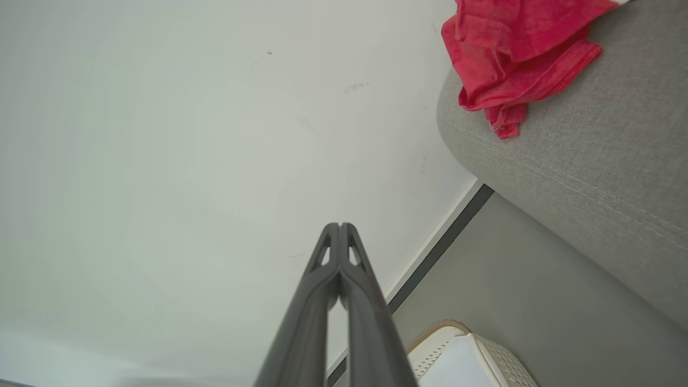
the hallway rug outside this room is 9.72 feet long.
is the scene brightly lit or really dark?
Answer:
it's fairly bright, with soft, even light.
How much farther from the camera is the surface at (423,174) than the clothing @ (510,49) (inches)?
Answer:
16.9 inches
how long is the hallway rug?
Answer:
9.72 feet
30 inches — is the surface at (471,258) closer than that to the camera?
Answer:
yes
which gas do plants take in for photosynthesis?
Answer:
carbon dioxide
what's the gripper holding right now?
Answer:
nothing, it's empty
The surface at (402,36) closer than 28 inches to the lens?
Answer:
yes
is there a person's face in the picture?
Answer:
no, there's no face in view.
